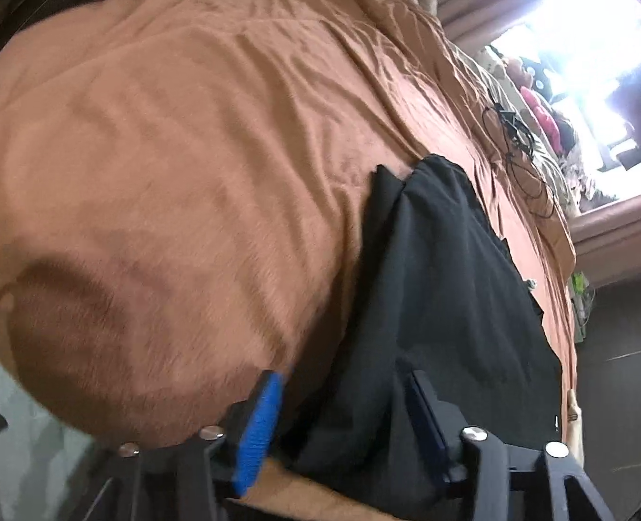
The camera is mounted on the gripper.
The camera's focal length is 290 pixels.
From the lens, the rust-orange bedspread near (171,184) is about 128 millimeters away.
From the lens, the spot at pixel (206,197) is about 138 millimeters away.
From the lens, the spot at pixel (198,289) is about 120 millimeters away.
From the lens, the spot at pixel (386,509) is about 109 millimeters away.
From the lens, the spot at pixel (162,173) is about 127 millimeters away.
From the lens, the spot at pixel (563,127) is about 1168 millimeters away.
